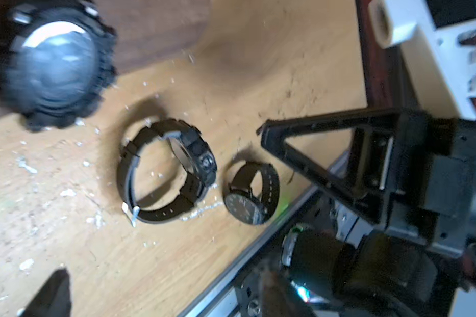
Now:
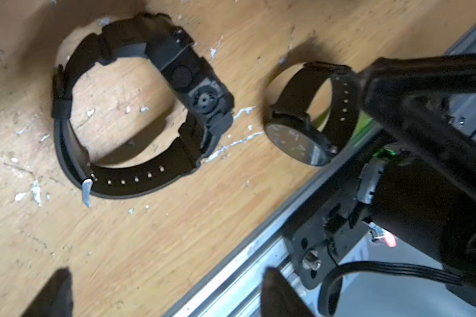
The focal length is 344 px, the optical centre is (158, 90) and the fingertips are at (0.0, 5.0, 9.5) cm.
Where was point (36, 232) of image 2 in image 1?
[92, 247]
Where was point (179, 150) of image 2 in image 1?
[181, 199]
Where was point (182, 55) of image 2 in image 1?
[197, 139]
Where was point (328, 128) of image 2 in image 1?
[262, 202]
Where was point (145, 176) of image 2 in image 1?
[161, 214]
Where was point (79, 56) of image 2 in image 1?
[141, 135]
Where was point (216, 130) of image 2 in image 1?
[206, 182]
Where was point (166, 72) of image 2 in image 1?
[188, 146]
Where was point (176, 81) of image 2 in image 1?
[194, 150]
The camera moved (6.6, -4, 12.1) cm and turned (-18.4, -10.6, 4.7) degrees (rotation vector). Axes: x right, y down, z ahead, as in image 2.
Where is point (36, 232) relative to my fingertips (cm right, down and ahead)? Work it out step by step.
Match in image 1: (92, 247)
Lens distortion: small
Corrected for the turn = (92, 247) rotated by (18.4, 10.6, -4.7) degrees = (167, 127)
Parallax in x = 167 − 36 = 131 px
Pixels from centre = 167 − 158 = 9 px
Depth = (focal length × move right − pixels from centre × move ahead) ÷ parallax = (344 × 6.6 − 9 × 12.1) ÷ 131 = (2270.4 − 108.9) ÷ 131 = 2161.5 ÷ 131 = 16.5 cm
Right of the camera ≈ -5.9 cm
Down from the camera ≈ 6.4 cm
Offset = (right, down, depth) − fingertips = (-5.9, 6.4, 16.5) − (0.0, 5.0, 9.5) = (-5.9, 1.4, 7.0) cm
Would the fingertips close on that exact spot? no
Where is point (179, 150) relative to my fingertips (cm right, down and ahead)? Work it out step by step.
Match in image 1: (181, 199)
Lens distortion: small
Corrected for the turn = (181, 199) rotated by (18.4, 10.6, -4.7) degrees = (249, 82)
Parallax in x = 249 − 179 = 70 px
Pixels from centre = 249 − 158 = 91 px
Depth = (focal length × move right − pixels from centre × move ahead) ÷ parallax = (344 × 6.6 − 91 × 12.1) ÷ 70 = (2270.4 − 1101.1) ÷ 70 = 1169.3 ÷ 70 = 16.7 cm
Right of the camera ≈ 1.0 cm
Down from the camera ≈ 2.7 cm
Offset = (right, down, depth) − fingertips = (1.0, 2.7, 16.7) − (0.0, 5.0, 9.5) = (1.0, -2.3, 7.2) cm
Would the fingertips close on that exact spot? no
